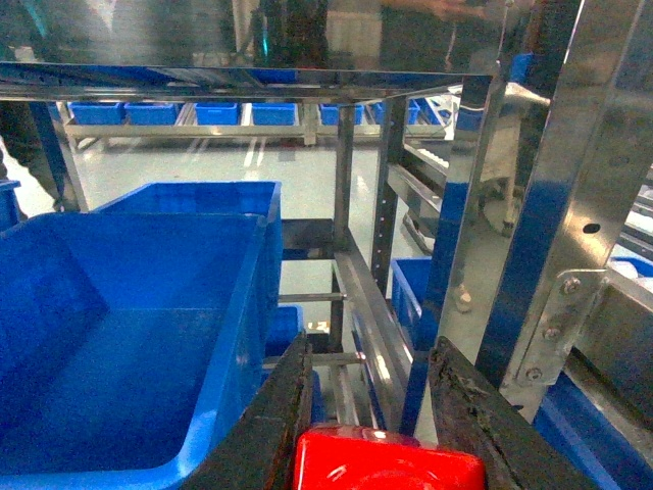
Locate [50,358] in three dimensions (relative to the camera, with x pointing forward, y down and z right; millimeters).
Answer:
(548, 140, -378)

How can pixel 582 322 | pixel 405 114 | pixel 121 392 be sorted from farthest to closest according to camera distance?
1. pixel 405 114
2. pixel 121 392
3. pixel 582 322

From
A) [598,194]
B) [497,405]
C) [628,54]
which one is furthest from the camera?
[598,194]

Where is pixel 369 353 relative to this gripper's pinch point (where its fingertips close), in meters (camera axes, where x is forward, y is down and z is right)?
(0.526, 0.129, 0.048)

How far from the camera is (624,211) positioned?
0.902 feet

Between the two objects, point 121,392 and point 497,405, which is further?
point 121,392

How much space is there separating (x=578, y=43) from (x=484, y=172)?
86 millimetres

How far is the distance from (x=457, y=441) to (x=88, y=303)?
2.300 feet

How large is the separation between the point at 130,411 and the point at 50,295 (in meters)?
0.243

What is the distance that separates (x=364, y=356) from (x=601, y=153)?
465 millimetres

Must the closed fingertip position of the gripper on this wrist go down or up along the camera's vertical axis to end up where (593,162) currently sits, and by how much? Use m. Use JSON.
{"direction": "up", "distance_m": 0.080}

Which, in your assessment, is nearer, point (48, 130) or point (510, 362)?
point (510, 362)

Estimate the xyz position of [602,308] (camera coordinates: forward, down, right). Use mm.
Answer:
(316, 42, 210)

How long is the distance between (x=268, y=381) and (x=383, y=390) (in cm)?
49.6

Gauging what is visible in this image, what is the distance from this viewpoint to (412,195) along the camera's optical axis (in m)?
0.782

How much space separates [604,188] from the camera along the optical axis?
264mm

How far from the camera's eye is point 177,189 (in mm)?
1019

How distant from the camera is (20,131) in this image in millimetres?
907

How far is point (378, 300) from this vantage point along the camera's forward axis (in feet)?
2.332

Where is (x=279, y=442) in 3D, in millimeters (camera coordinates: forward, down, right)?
(64, 30, -8)

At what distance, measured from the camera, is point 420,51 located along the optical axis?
0.180 metres

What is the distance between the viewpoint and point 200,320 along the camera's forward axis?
63.7 cm

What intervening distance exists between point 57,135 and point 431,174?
0.822 metres

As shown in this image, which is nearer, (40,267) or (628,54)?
(628,54)

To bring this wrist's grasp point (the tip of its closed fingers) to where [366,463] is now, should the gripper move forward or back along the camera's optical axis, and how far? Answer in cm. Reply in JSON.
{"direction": "back", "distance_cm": 3.3}

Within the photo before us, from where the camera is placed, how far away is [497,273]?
27.3 cm

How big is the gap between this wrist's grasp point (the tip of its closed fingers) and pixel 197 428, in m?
0.194
